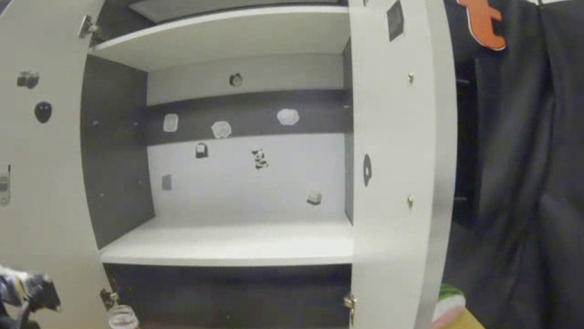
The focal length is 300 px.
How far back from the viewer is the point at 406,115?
204mm

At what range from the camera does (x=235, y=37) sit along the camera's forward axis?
0.532 meters

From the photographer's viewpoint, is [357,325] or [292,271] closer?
[357,325]

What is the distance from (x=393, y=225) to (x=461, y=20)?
817 mm

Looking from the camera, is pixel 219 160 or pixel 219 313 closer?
pixel 219 313

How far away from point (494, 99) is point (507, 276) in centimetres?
68.5

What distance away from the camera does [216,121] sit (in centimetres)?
67.4

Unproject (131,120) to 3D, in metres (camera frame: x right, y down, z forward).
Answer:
(-0.372, -0.137, 0.606)

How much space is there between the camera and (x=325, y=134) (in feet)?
2.216

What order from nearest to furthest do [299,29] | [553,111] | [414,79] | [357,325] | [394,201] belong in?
[414,79]
[394,201]
[357,325]
[299,29]
[553,111]

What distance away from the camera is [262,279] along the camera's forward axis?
2.228 feet

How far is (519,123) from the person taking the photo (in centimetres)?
67.4

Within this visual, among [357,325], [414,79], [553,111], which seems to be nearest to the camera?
[414,79]

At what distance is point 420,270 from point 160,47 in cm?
61.3

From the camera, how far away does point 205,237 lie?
0.513m

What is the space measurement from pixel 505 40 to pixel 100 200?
3.777 ft

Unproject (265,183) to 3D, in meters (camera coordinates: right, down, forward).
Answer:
(-0.061, 0.049, 0.684)

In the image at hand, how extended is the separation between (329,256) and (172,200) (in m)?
0.457

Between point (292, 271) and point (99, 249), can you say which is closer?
point (99, 249)

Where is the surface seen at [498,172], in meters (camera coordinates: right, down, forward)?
(0.596, -0.008, 0.700)

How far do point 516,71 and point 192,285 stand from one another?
1161 millimetres

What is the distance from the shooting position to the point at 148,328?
47.9 cm

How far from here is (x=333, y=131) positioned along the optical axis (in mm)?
674
